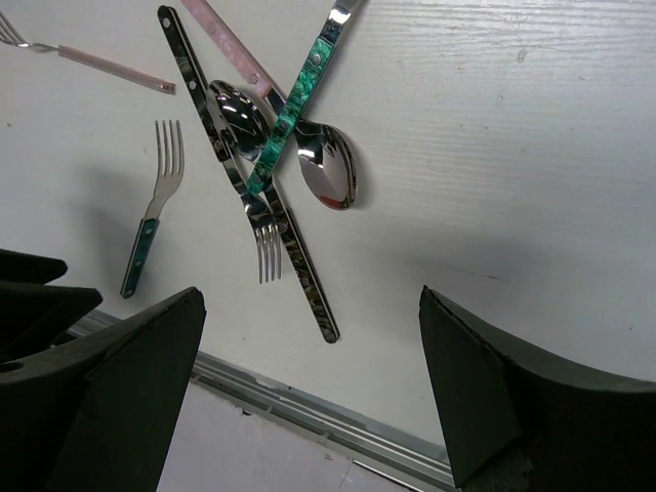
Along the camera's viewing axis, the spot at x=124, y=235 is 40.5 centimeters out.
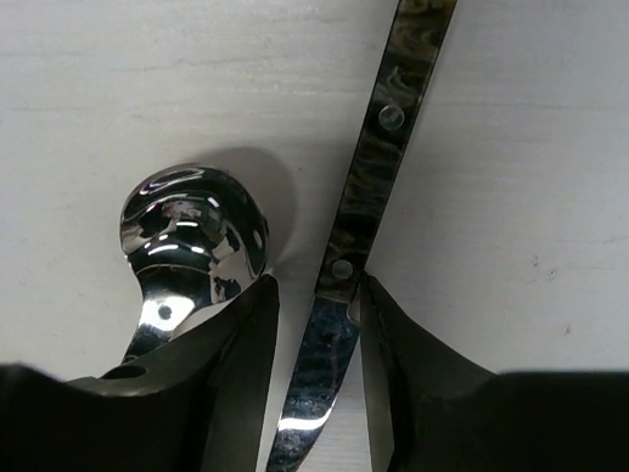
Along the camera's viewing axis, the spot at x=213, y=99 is 12.6 centimeters out.
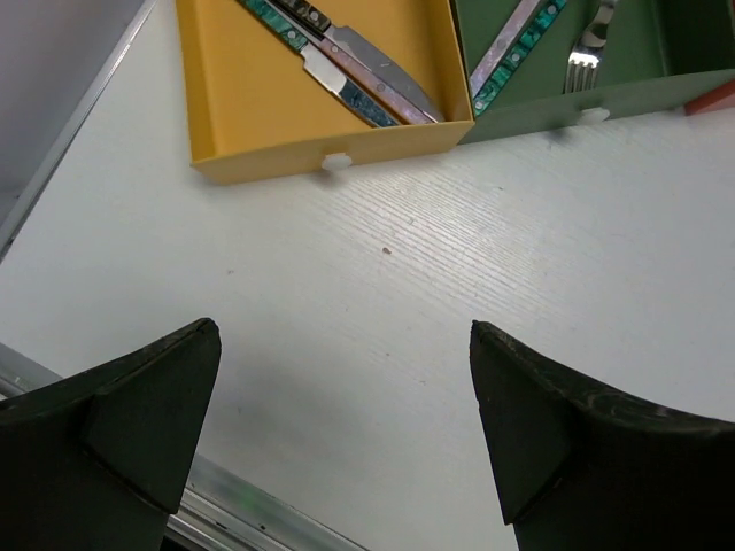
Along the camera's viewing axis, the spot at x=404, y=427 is 34.6 centimeters out.
